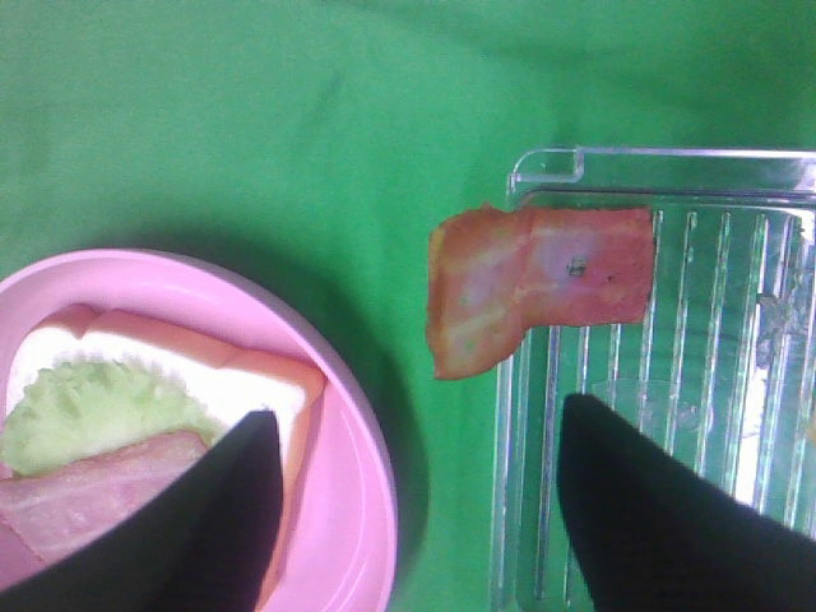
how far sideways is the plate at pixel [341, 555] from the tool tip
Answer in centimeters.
Left: 2.6 centimeters
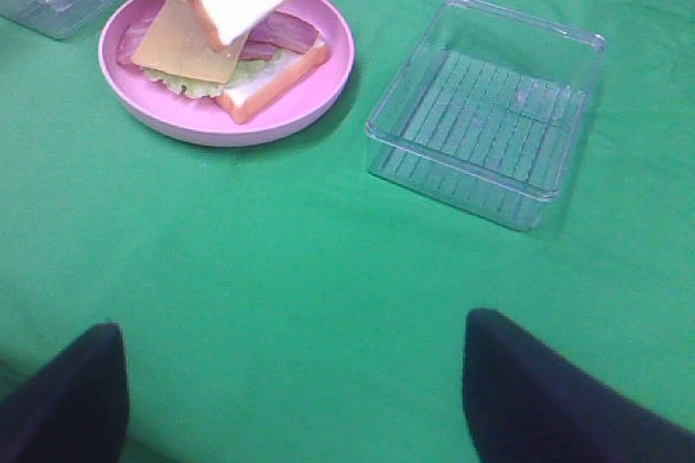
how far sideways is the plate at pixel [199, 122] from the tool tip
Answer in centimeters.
Left: 5.8 centimeters
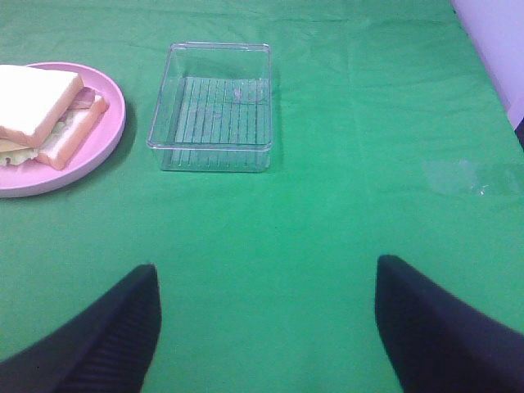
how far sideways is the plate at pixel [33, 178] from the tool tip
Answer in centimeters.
Left: 23.3 centimeters
